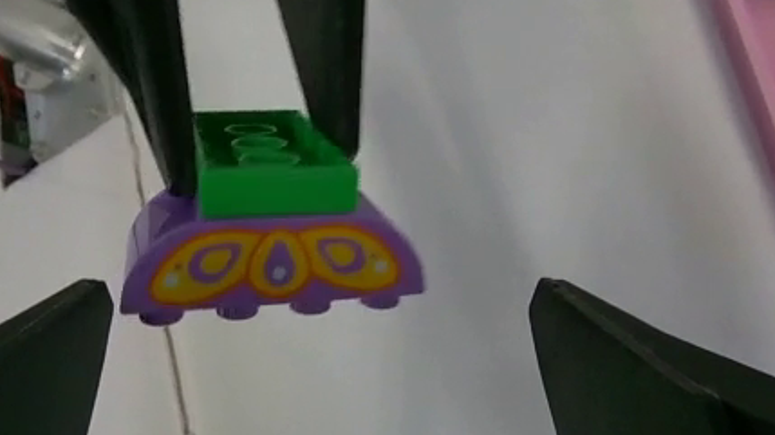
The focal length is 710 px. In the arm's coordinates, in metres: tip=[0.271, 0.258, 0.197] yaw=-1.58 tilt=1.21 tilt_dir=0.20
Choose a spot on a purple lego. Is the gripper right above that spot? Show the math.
Purple lego: at (192, 262)
Going straight down, the gripper lands at: (317, 301)
Offset right in the image ≈ -0.016 m
Offset up in the image ≈ 0.007 m
Image right, in the arm's axes = (cos(yaw), sin(yaw)) = (cos(-1.58), sin(-1.58)) = (-0.009, -1.000)
Image up, in the arm's axes = (-sin(yaw), cos(yaw)) = (1.000, -0.009)
Move = offset right · image right + offset up · image up = -0.016 · (-0.009, -1.000) + 0.007 · (1.000, -0.009) = (0.007, 0.016) m
New position = tip + move = (0.271, 0.258) + (0.007, 0.016) = (0.278, 0.274) m
Length of the move = √(0.007² + 0.016²) = 0.017 m
Lined up (within 0.02 m)? 0.017 < 0.02, so yes
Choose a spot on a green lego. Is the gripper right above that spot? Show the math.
Green lego: at (268, 163)
Going straight down, the gripper lands at: (317, 301)
Offset right in the image ≈ -0.004 m
Offset up in the image ≈ 0.028 m
Image right, in the arm's axes = (cos(yaw), sin(yaw)) = (cos(-1.58), sin(-1.58)) = (-0.009, -1.000)
Image up, in the arm's axes = (-sin(yaw), cos(yaw)) = (1.000, -0.009)
Move = offset right · image right + offset up · image up = -0.004 · (-0.009, -1.000) + 0.028 · (1.000, -0.009) = (0.028, 0.004) m
New position = tip + move = (0.271, 0.258) + (0.028, 0.004) = (0.299, 0.262) m
Length of the move = √(0.028² + 0.004²) = 0.028 m
Lined up (within 0.02 m)? 0.028 ≥ 0.02, so no
